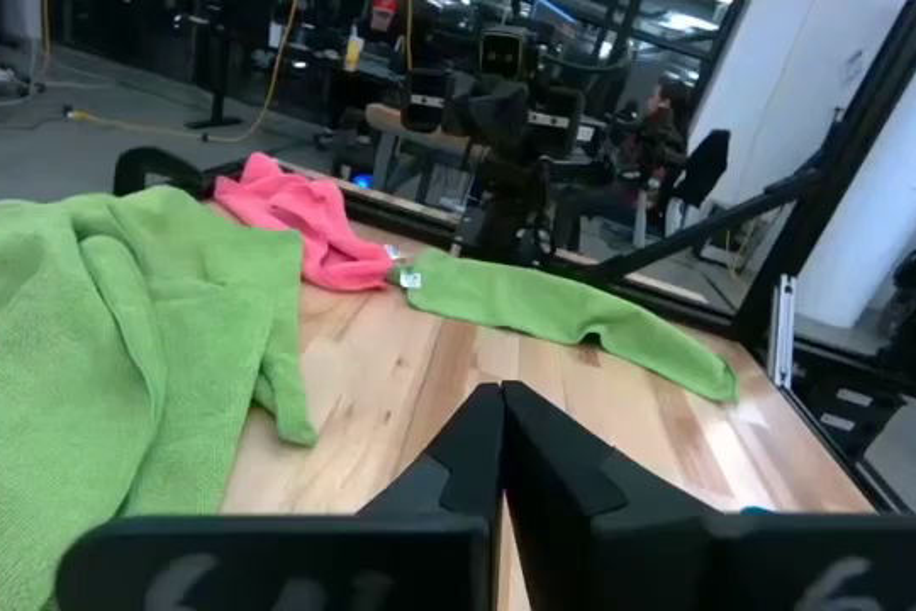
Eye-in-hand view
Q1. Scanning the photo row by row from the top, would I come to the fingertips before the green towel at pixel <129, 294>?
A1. no

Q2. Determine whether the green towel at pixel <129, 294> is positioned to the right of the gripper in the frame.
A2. no

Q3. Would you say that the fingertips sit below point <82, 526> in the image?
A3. no

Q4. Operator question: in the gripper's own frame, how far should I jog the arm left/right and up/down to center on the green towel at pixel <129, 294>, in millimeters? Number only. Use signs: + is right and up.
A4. (-223, -59)

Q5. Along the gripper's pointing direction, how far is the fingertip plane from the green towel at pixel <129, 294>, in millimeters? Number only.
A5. 250

